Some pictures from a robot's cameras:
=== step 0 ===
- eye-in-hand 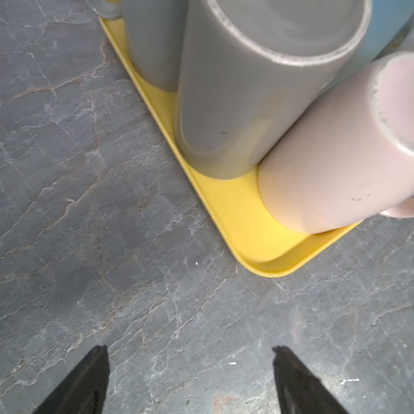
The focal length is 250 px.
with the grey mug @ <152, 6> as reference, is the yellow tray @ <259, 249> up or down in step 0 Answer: down
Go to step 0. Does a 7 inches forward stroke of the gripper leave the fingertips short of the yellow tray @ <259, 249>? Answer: no
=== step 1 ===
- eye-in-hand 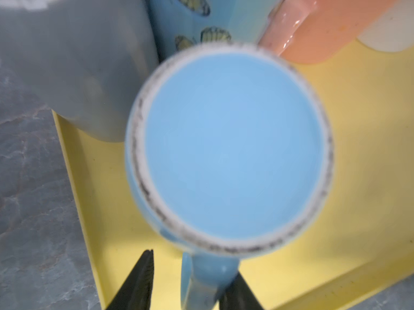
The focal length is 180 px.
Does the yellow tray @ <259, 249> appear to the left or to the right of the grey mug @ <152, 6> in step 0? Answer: right
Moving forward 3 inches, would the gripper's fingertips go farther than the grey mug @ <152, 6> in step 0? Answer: no
